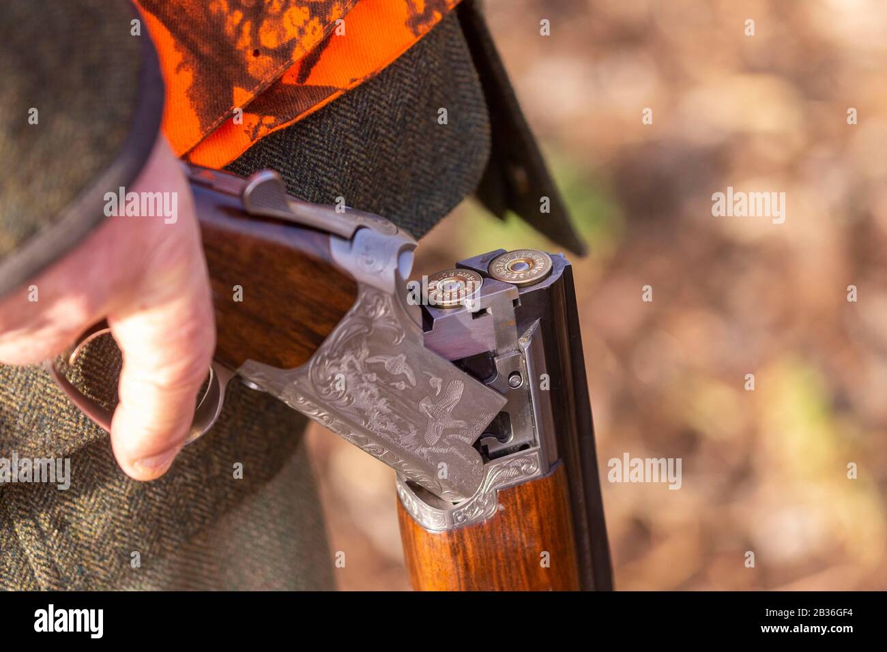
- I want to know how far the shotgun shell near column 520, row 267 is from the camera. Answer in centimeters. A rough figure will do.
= 45
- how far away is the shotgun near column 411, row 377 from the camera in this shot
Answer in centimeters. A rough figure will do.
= 42
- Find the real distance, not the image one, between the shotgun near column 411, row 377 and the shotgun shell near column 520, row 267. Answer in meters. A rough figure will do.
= 0.06
